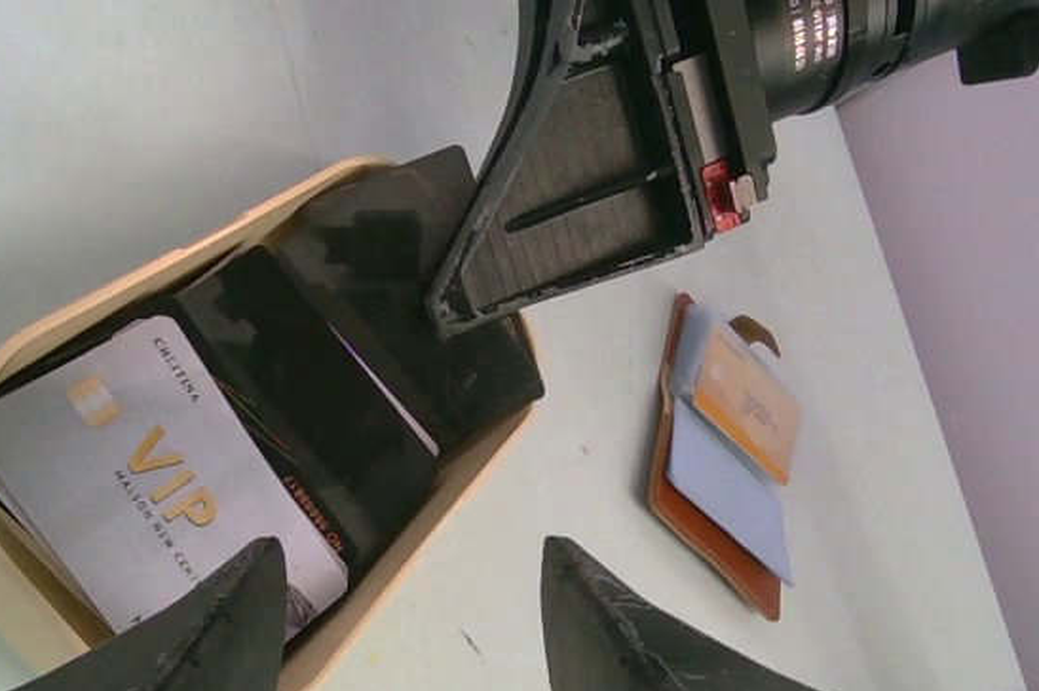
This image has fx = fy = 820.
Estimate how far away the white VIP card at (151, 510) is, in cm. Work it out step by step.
True size ≈ 5.3 cm
Edges: (69, 567), (251, 442)
Size in the image = √((251 − 69)² + (567 − 442)²) = 221 px
Depth = focal length × true size / size in the image = 820 × 5.3 / 221 = 19.7 cm
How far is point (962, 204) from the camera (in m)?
0.769
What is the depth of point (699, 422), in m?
0.405
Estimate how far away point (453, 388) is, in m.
0.262
